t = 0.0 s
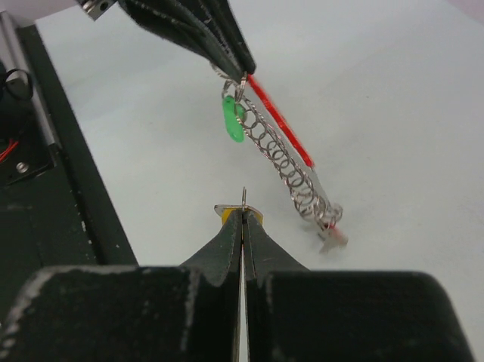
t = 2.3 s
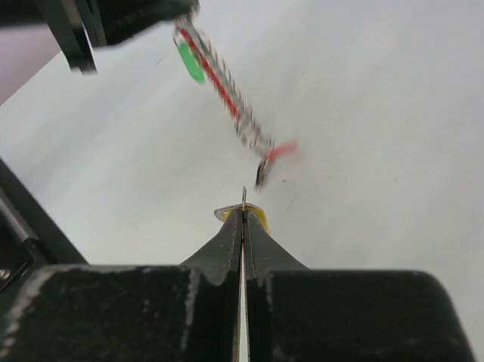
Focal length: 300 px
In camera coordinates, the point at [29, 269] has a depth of 412 millimetres.
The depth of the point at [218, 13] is 563 millimetres.
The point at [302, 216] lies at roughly 358 millimetres from the camera.
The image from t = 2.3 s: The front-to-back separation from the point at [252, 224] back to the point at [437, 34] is 306 millimetres.
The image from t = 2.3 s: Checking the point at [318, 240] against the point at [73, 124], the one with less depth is the point at [318, 240].
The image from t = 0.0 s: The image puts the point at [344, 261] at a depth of 346 millimetres.
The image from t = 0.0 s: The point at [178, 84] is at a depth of 484 millimetres.
